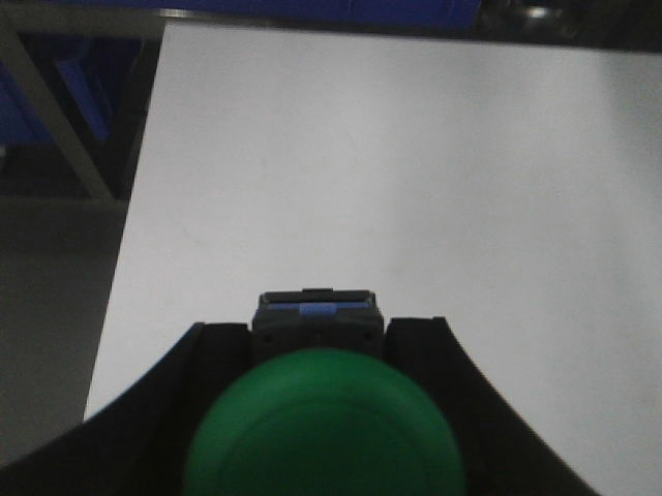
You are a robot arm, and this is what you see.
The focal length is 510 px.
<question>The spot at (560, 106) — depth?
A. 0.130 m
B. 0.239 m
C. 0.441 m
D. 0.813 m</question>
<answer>C.</answer>
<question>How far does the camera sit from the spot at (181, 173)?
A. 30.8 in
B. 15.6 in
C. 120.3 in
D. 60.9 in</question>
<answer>B.</answer>
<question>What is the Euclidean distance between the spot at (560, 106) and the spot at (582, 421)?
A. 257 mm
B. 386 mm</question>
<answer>A.</answer>
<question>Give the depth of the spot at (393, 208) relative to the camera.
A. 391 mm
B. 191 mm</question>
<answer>A.</answer>
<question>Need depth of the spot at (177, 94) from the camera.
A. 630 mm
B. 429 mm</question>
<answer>B.</answer>
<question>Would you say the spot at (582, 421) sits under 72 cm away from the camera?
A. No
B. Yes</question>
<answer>B.</answer>
